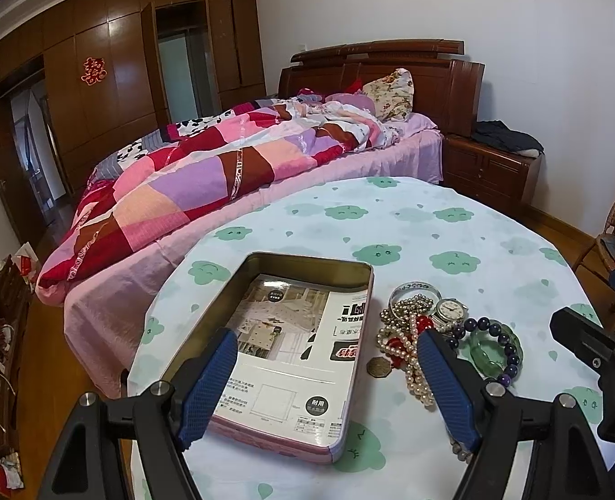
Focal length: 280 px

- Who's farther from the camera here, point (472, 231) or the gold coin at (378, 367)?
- Point (472, 231)
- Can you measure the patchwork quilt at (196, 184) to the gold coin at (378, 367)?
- ~0.812 m
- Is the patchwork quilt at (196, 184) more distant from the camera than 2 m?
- Nope
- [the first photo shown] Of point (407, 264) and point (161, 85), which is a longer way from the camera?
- Point (161, 85)
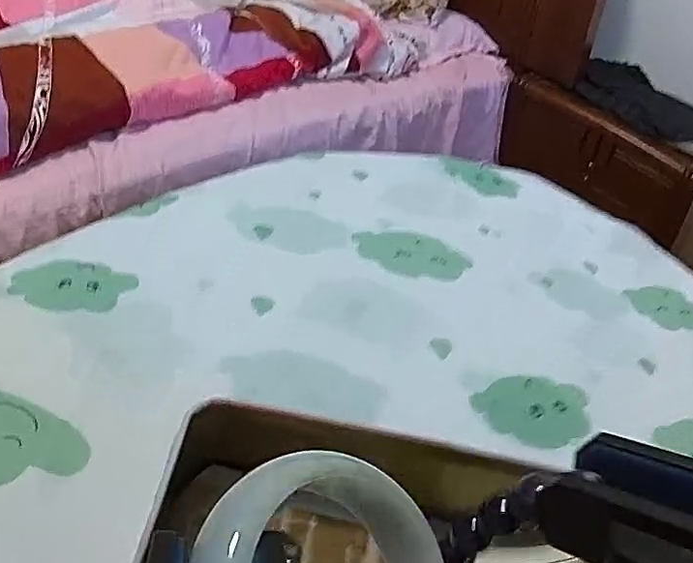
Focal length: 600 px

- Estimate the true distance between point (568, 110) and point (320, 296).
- ~1.302 m
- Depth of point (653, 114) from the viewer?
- ~1.346 m
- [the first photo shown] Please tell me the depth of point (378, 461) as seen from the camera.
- ~0.161 m
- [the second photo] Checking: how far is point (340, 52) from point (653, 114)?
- ~0.826 m
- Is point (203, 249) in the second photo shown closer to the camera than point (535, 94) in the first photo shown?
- Yep
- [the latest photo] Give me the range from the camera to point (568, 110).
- ~1.383 m
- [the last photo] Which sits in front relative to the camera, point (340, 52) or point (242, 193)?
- Point (242, 193)
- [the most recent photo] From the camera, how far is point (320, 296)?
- ~0.306 m
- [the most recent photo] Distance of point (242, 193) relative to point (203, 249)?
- ~0.068 m
